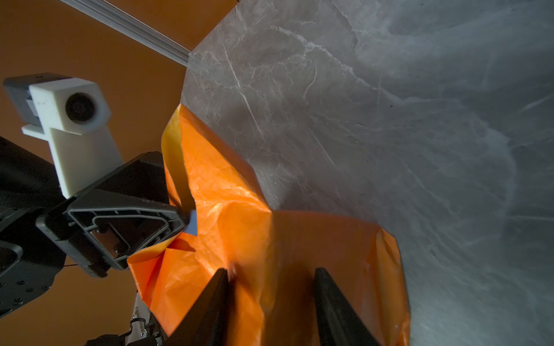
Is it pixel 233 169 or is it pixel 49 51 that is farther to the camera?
pixel 49 51

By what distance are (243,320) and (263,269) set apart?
0.061 ft

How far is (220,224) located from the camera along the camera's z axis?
9.7 centimetres

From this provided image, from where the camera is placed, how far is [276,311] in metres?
0.071

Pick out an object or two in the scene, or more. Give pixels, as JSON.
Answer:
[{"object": "gift box", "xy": [192, 223]}]

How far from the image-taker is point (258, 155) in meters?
0.300

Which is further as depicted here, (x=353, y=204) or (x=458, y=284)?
(x=353, y=204)

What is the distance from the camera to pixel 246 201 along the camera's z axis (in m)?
0.094

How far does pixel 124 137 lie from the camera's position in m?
0.613

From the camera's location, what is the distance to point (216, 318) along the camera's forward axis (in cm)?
7.4

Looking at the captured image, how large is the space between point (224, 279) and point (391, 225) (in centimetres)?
13.8

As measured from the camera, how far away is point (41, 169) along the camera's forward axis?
0.186 meters

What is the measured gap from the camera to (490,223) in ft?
0.394

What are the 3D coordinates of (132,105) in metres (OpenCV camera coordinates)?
(-0.444, -0.185, 0.623)

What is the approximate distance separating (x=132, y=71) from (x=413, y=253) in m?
0.808

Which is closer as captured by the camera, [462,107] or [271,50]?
[462,107]

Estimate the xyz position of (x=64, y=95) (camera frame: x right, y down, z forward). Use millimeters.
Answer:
(-141, -46, 133)

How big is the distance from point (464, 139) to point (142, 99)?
0.776 meters
